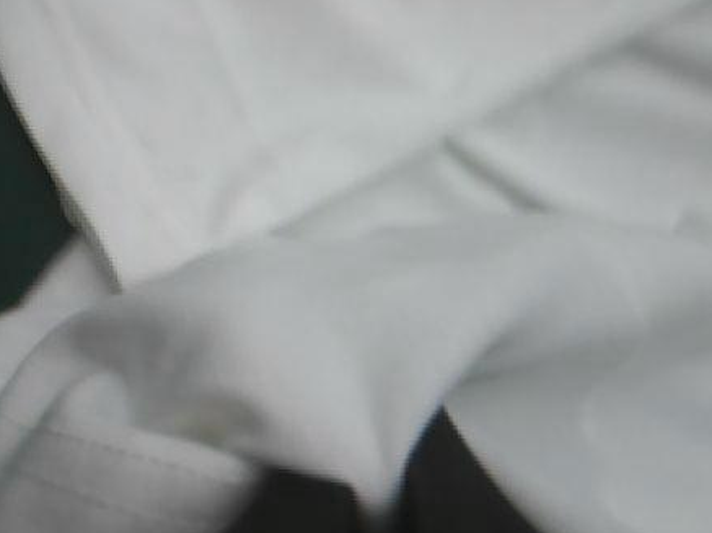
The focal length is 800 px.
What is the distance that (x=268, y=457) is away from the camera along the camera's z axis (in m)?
0.097

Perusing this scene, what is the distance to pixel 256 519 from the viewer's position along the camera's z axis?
0.082 meters

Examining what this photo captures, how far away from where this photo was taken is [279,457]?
95 millimetres

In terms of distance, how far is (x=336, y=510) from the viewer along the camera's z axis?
0.272 ft

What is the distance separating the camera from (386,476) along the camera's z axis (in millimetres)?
97

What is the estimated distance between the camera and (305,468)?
9.2cm
